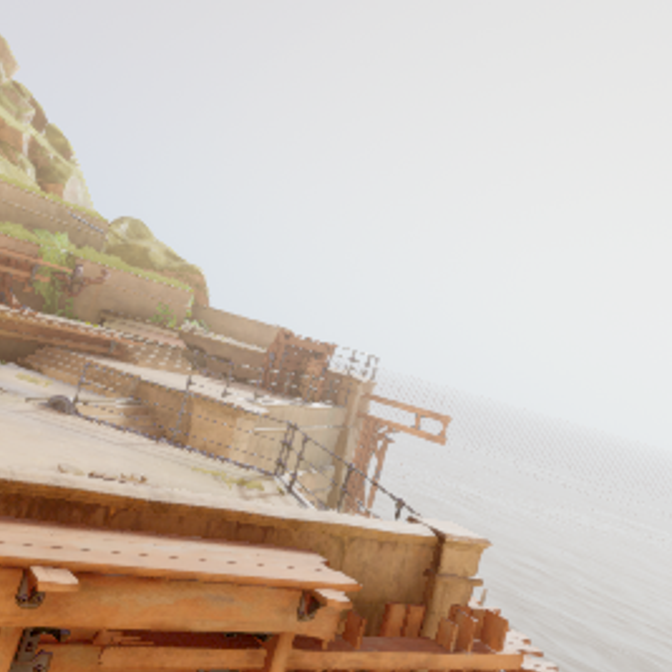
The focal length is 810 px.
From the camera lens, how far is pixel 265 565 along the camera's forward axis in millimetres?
5999

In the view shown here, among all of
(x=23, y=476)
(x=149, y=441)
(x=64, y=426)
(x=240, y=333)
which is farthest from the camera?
(x=240, y=333)

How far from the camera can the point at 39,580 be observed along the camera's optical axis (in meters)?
4.57

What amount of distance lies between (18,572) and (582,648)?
4082 centimetres

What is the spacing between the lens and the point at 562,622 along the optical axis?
4482 centimetres

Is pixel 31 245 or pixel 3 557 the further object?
pixel 31 245

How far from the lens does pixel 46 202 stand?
2541 cm

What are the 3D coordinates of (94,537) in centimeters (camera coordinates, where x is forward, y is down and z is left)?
(544, 126, 159)

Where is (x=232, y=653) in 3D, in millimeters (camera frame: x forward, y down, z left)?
(6071, 2177, 752)

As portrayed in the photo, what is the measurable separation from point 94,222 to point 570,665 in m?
27.7

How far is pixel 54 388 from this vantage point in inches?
724

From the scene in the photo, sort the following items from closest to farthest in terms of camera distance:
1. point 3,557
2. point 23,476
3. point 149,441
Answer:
point 3,557, point 23,476, point 149,441

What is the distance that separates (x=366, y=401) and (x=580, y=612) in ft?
78.3

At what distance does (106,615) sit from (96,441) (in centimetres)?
884

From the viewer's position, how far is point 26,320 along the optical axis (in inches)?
780

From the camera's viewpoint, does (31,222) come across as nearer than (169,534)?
No

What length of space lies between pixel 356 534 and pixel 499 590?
4325cm

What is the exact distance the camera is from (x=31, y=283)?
2365 centimetres

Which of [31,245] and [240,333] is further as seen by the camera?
[240,333]

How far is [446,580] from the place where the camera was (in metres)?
7.77

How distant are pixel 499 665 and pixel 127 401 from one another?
1368cm

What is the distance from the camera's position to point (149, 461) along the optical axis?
43.7ft

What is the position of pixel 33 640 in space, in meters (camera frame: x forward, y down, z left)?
(5.39, 1.88, 1.94)
